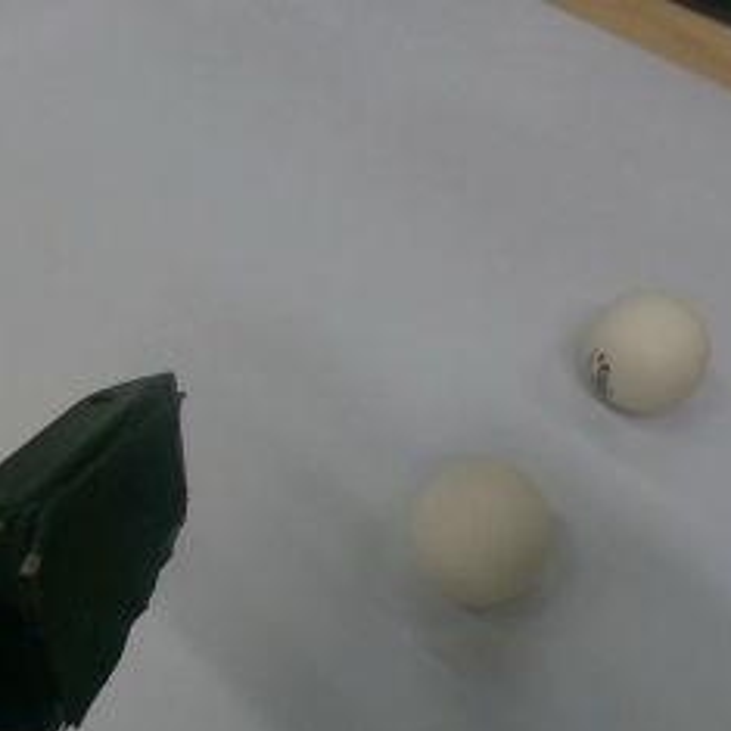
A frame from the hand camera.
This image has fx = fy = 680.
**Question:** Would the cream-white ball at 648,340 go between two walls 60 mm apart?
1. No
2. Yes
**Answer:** 2.

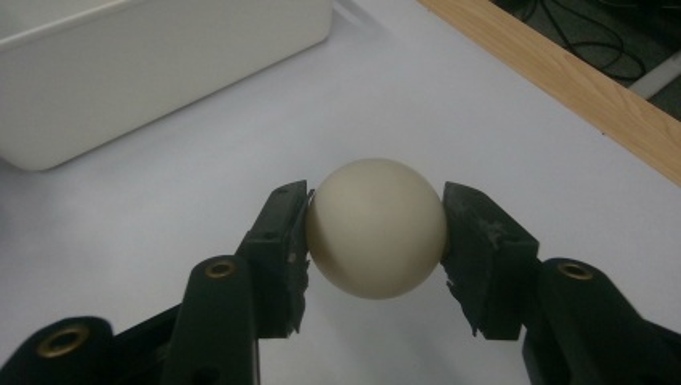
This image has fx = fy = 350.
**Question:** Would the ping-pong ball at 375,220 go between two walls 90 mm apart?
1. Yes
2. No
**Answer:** 1.

